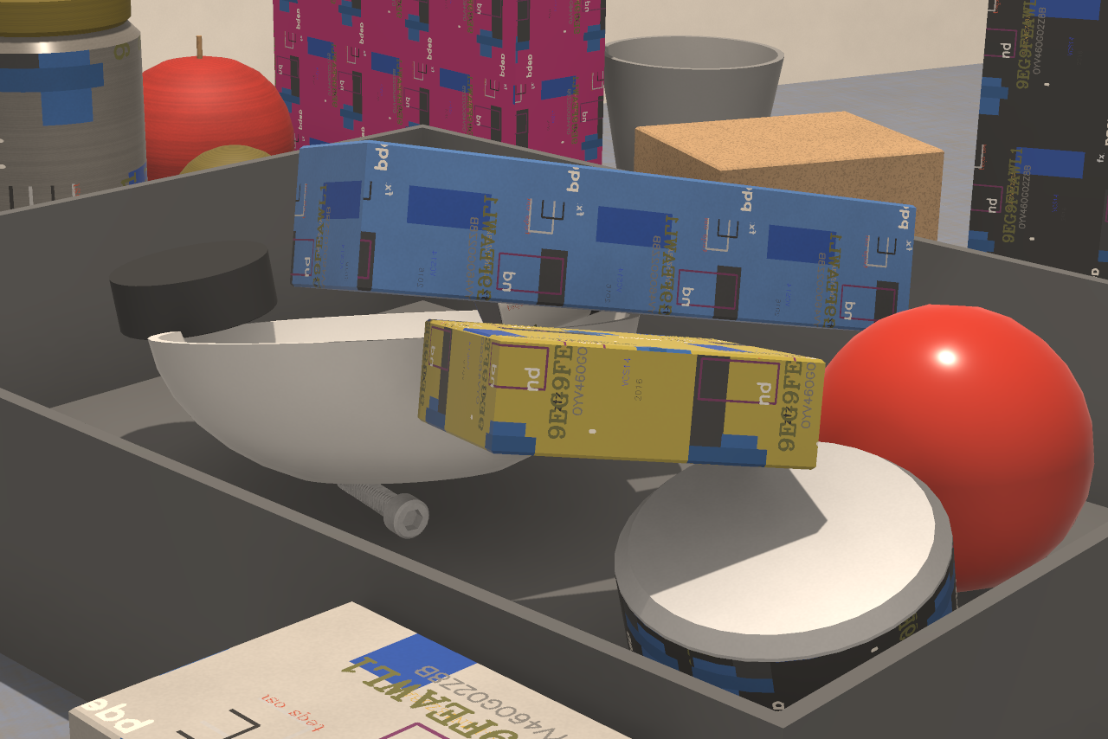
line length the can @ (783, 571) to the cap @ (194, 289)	231mm
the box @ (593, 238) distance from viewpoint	579mm
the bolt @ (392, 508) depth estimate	624mm
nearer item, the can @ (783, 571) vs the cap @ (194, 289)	The can
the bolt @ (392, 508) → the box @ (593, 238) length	108mm
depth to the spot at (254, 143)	932mm
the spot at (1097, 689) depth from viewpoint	472mm
